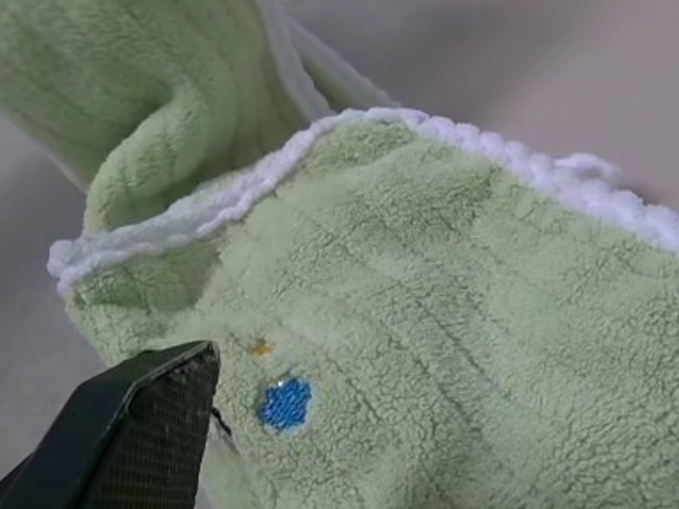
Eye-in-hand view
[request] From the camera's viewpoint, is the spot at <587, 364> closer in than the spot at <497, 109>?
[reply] Yes.
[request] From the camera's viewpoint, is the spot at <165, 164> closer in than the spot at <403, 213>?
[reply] No.
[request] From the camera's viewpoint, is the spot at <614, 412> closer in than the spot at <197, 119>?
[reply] Yes.
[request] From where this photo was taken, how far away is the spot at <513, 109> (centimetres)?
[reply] 21.1 cm.
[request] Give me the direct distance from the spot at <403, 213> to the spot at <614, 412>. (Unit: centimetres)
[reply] 7.2 cm.
